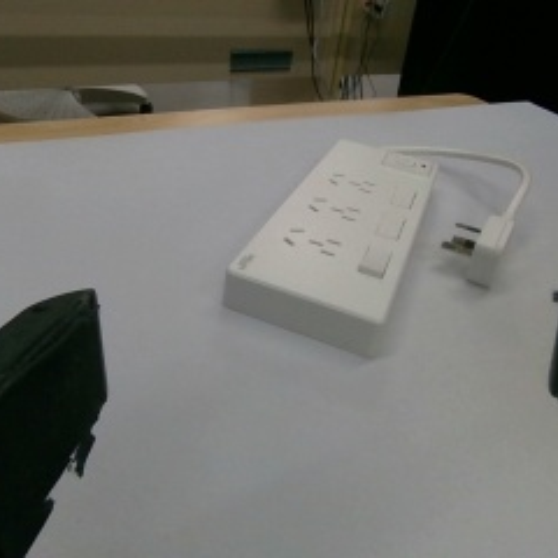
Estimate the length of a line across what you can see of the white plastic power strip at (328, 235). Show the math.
Physical size ≈ 8.3 cm
Edges: (272, 217), (404, 261)
Apparent size = sqrt((404 - 272)^2 + (261 - 217)^2) = 139 px
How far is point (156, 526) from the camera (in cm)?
17.9
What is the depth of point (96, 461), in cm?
19.6
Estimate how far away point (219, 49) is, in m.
1.448
